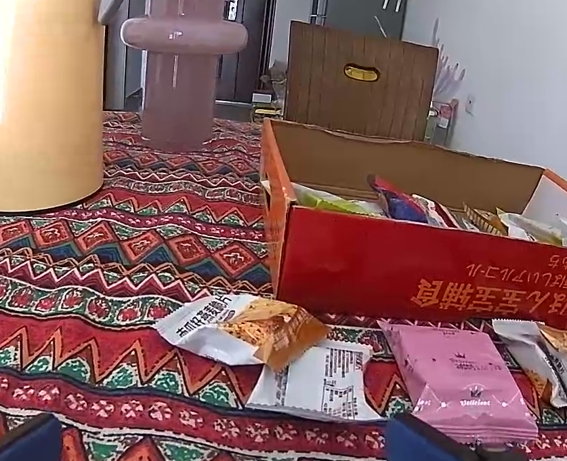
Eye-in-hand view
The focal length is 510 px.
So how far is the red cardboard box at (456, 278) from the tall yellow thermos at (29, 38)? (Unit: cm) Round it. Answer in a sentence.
Taking depth into account, the red cardboard box at (456, 278) and the tall yellow thermos at (29, 38) are 35 centimeters apart.

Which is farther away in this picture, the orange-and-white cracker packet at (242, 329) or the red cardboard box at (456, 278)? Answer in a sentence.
Of the orange-and-white cracker packet at (242, 329) and the red cardboard box at (456, 278), the one with the larger depth is the red cardboard box.

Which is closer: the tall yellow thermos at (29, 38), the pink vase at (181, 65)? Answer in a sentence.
Looking at the tall yellow thermos at (29, 38) and the pink vase at (181, 65), what sits nearer the lens is the tall yellow thermos.

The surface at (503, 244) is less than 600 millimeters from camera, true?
Yes

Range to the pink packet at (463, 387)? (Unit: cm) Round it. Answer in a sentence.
Relative to the camera, the pink packet at (463, 387) sits at a depth of 24 centimeters.

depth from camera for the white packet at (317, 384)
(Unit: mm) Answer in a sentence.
Seen from the camera, the white packet at (317, 384) lies at a depth of 236 millimeters.

